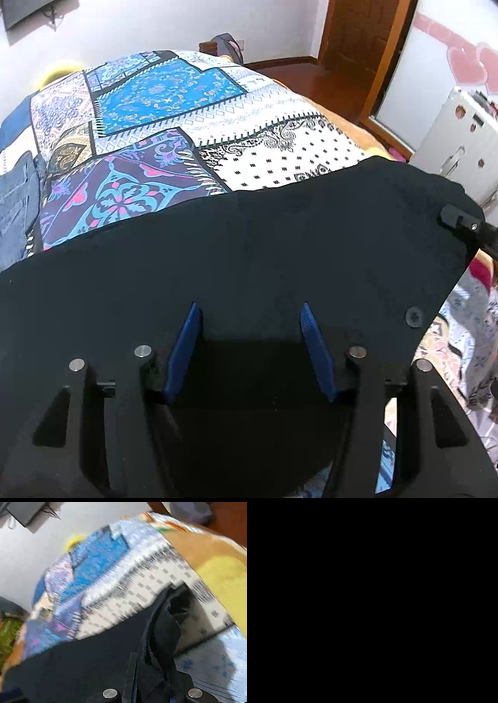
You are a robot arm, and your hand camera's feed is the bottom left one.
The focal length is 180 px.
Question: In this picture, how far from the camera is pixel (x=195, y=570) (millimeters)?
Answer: 255 mm.

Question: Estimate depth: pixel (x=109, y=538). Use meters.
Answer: 0.596 m.

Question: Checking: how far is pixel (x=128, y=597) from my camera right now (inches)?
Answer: 12.5 in.

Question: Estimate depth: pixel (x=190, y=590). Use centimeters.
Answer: 23.0 cm.

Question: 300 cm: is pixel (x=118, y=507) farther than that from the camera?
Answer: No.

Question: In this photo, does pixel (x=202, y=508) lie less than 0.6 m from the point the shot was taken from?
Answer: No.

